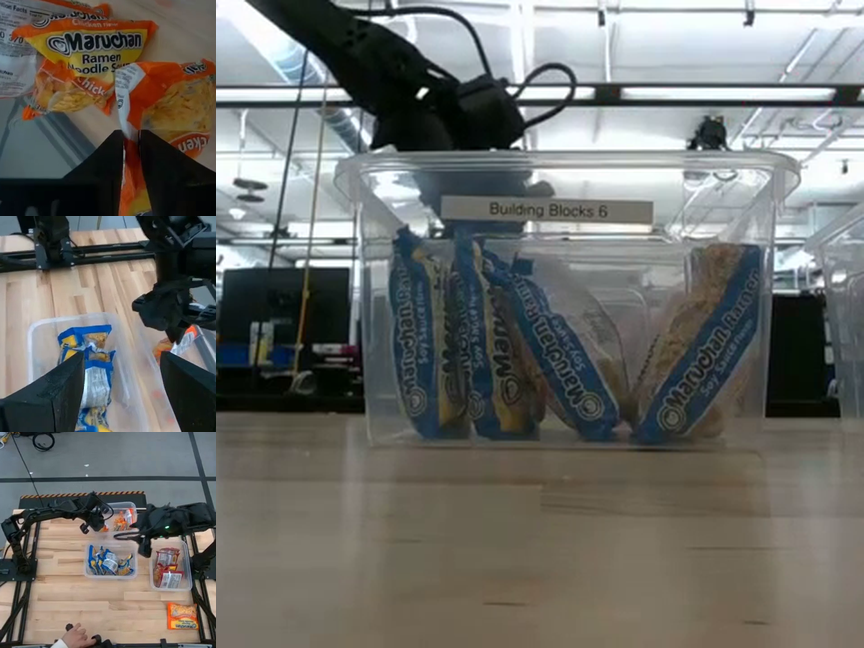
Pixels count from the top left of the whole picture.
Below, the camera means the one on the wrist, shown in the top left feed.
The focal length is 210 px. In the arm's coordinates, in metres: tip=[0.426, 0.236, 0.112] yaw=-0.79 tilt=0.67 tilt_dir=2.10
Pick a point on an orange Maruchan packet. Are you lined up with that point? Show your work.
Orange Maruchan packet: at (172, 105)
Where the gripper would land if lowered straight down: (197, 107)
Offset right in the image ≈ 0.010 m (as if seen from straight overhead; perspective puts the point's pixel left of the landing spot)
Offset up in the image ≈ 0.016 m
Image right, in the arm's axes = (cos(yaw), sin(yaw)) = (cos(-0.79), sin(-0.79)) = (0.704, -0.710)
Image up, in the arm's axes = (-sin(yaw), cos(yaw)) = (0.710, 0.704)
Move = offset right × image right + offset up × image up = 0.010 × (0.704, -0.710) + 0.016 × (0.710, 0.704) = (0.018, 0.004) m
Goal = tip + move = (0.426, 0.236) + (0.018, 0.004) = (0.444, 0.240) m
Distance to move = √(0.018² + 0.004²) = 0.018 m
Lined up (within 0.02 m)? 0.018 < 0.02, so yes
